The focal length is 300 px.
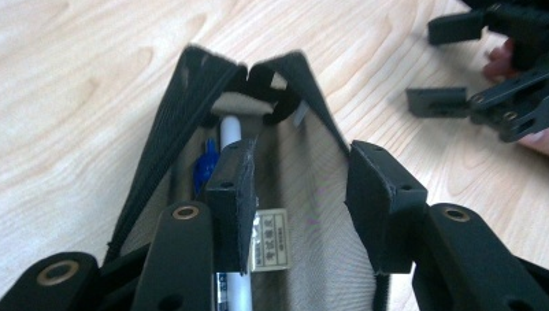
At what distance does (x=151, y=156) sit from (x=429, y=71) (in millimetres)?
243

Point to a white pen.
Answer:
(232, 136)

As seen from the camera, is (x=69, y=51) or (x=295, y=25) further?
(x=295, y=25)

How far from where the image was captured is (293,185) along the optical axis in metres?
0.189

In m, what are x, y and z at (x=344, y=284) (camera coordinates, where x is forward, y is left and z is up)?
(0.172, -0.041, -0.075)

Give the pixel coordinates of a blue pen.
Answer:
(208, 162)

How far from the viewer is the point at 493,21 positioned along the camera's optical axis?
0.761 ft

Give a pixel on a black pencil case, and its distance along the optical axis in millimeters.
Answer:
(190, 129), 112 millimeters

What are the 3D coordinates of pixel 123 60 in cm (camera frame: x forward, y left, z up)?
(19.6, 10.0, 6.3)

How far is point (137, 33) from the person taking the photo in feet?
0.677

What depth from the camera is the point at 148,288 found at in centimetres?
5.1

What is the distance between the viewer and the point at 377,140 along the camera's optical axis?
8.50 inches

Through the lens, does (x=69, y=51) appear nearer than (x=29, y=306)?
No

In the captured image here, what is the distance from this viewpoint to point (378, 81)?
0.238m

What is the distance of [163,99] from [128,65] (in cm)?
9.2

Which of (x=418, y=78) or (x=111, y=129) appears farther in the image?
(x=418, y=78)

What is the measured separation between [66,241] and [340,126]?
0.178 meters

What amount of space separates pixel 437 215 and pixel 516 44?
238 millimetres

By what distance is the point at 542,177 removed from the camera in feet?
0.776

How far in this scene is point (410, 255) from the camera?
7.6 cm
